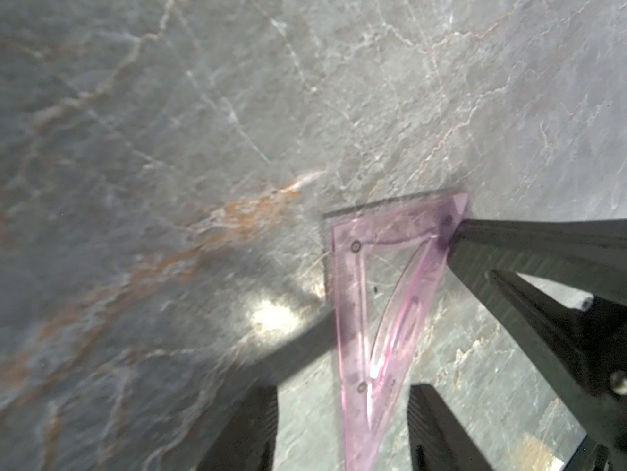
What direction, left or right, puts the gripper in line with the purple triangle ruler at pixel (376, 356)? I'd say right.
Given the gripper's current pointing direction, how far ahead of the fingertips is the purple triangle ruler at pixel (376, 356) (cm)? Roughly 2.3cm.
